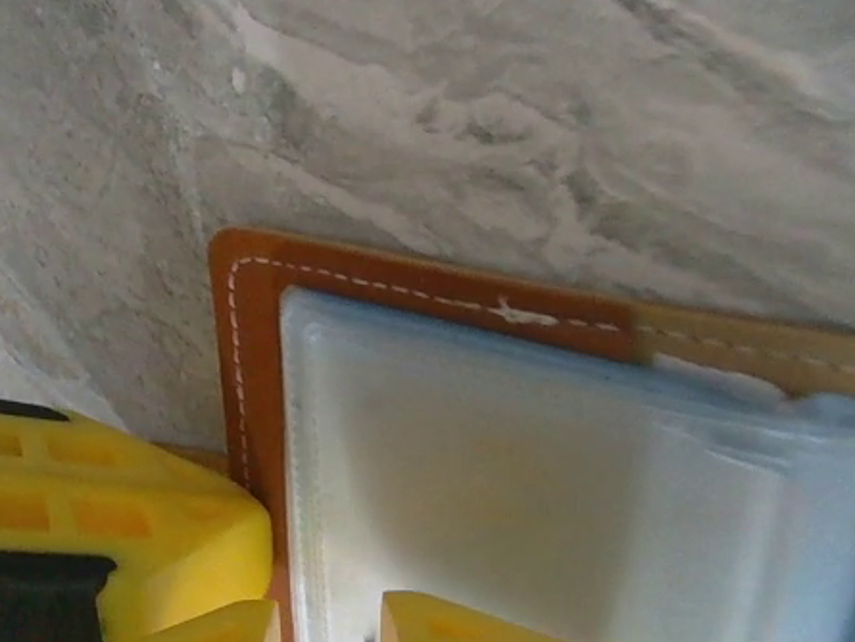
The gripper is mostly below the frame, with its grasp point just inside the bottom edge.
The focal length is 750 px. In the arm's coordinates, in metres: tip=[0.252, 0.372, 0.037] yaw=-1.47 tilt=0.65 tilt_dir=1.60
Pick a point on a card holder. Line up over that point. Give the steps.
Card holder: pixel (248, 368)
Spot straight below the gripper: (389, 574)
Gap right in the picture ≈ -0.026 m
Gap up in the picture ≈ 0.024 m
Picture right, in the arm's axes = (cos(yaw), sin(yaw)) = (cos(-1.47), sin(-1.47)) = (0.101, -0.995)
Picture up, in the arm's axes = (-sin(yaw), cos(yaw)) = (0.995, 0.101)
Move = gap right * picture right + gap up * picture up = -0.026 * (0.101, -0.995) + 0.024 * (0.995, 0.101) = (0.021, 0.028) m
Target = tip + move = (0.252, 0.372) + (0.021, 0.028) = (0.273, 0.400) m
Distance to move = sqrt(0.021^2 + 0.028^2) = 0.035 m
Already lined up (within 0.02 m)? 0.035 >= 0.02, so no
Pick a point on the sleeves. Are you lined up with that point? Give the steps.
Sleeves: pixel (533, 500)
Spot straight below the gripper: (389, 574)
Gap right in the picture ≈ 0.019 m
Gap up in the picture ≈ 0.019 m
Picture right, in the arm's axes = (cos(yaw), sin(yaw)) = (cos(-1.47), sin(-1.47)) = (0.101, -0.995)
Picture up, in the arm's axes = (-sin(yaw), cos(yaw)) = (0.995, 0.101)
Move = gap right * picture right + gap up * picture up = 0.019 * (0.101, -0.995) + 0.019 * (0.995, 0.101) = (0.021, -0.017) m
Target = tip + move = (0.252, 0.372) + (0.021, -0.017) = (0.273, 0.355) m
Distance to move = sqrt(0.021^2 + (-0.017)^2) = 0.027 m
Lined up (within 0.02 m)? 0.027 >= 0.02, so no
